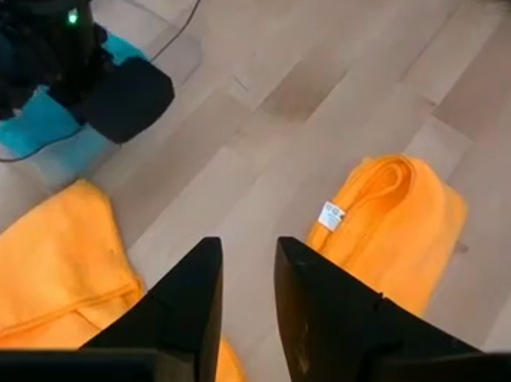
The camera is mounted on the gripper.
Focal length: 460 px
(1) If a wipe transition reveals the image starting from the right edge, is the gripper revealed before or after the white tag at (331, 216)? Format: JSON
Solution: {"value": "after"}
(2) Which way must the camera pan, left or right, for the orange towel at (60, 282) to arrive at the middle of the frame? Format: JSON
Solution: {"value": "left"}
